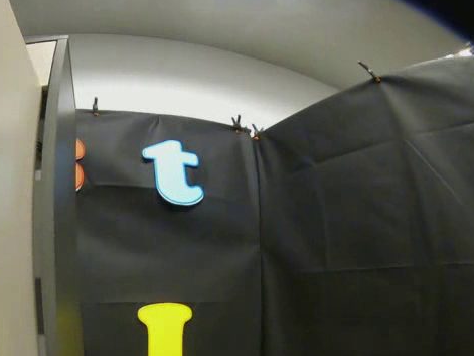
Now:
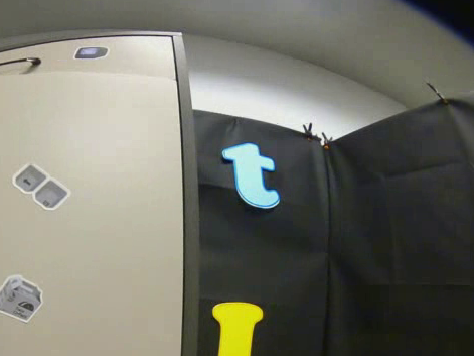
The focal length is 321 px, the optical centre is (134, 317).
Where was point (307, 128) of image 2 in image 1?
[236, 120]
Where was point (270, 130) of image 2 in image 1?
[195, 125]
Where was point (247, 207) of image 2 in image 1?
[168, 205]
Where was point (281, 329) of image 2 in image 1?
[214, 326]
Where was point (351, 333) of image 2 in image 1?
[288, 325]
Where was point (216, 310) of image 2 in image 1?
[142, 312]
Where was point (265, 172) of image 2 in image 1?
[188, 169]
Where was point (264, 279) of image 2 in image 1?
[191, 277]
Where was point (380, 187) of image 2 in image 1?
[310, 173]
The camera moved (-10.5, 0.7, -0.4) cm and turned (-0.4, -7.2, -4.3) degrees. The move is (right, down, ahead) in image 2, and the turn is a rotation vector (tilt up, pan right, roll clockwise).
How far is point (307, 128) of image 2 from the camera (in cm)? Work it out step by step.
In image 1: (236, 120)
Lens distortion: too large to triangulate
Depth by eye ~ 96.1 cm
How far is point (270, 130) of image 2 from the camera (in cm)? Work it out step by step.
In image 1: (195, 125)
Lens distortion: too large to triangulate
Depth by eye ~ 94.7 cm
